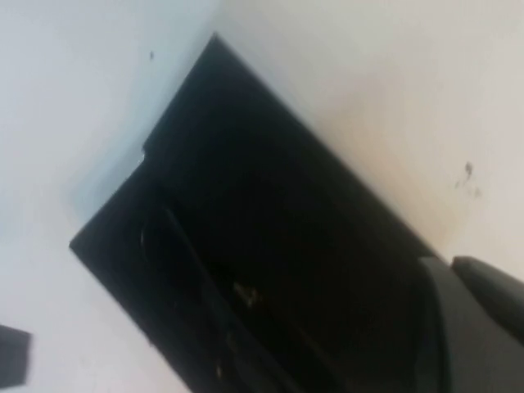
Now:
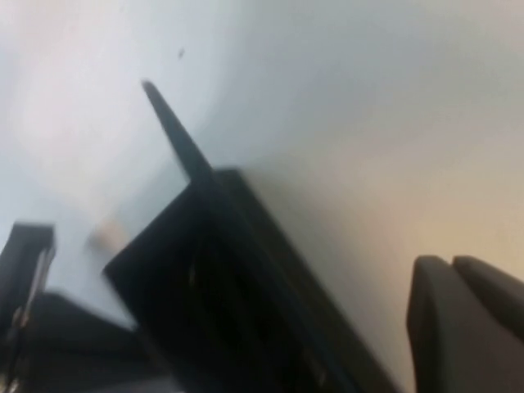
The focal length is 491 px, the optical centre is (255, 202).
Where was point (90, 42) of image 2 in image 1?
[63, 59]
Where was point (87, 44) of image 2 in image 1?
[60, 61]
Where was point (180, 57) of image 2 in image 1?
[144, 76]
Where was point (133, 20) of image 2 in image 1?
[104, 46]
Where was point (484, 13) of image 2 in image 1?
[359, 63]
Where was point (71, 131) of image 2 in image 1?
[37, 130]
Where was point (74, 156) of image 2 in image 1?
[37, 151]
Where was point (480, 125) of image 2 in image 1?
[357, 132]
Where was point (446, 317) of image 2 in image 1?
on the gripper
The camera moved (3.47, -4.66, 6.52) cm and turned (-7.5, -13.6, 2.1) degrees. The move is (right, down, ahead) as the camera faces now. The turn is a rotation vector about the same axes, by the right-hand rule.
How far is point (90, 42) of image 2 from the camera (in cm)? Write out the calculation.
Same point in image 1: (63, 59)
Lens distortion: small
Without the rotation = (63, 59) rotated by (7.5, 13.6, -2.1) degrees = (177, 3)
Shift in x = 177 - 90 = 87 px
Pixels from centre = 177 - 255 = -78 px
Depth = (focal length × move right - pixels from centre × move ahead) / shift = (491 × 3.47 - (-78) × 6.52) / 87 = (1703.77 - (-508.56)) / 87 = 2212.33 / 87 = 25.4 cm
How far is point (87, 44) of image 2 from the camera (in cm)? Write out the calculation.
Same point in image 1: (60, 61)
Lens distortion: small
Without the rotation = (60, 61) rotated by (7.5, 13.6, -2.1) degrees = (174, 5)
Shift in x = 174 - 87 = 87 px
Pixels from centre = 174 - 255 = -81 px
Depth = (focal length × move right - pixels from centre × move ahead) / shift = (491 × 3.47 - (-81) × 6.52) / 87 = (1703.77 - (-528.12)) / 87 = 2231.89 / 87 = 25.7 cm
